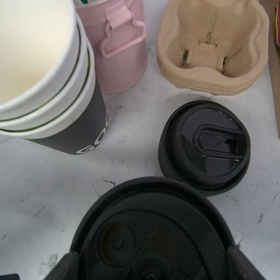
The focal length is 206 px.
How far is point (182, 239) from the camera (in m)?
0.096
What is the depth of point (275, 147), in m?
0.232
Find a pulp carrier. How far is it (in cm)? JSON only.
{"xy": [213, 39], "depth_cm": 24.5}
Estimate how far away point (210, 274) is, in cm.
9.0
